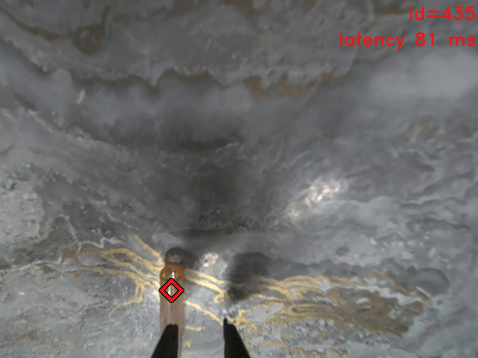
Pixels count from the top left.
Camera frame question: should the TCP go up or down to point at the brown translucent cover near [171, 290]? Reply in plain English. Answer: Direction: up.
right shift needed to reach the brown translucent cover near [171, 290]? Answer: no
